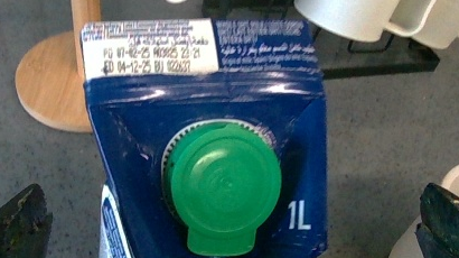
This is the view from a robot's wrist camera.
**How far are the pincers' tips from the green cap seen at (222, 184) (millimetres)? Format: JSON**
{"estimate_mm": 10}

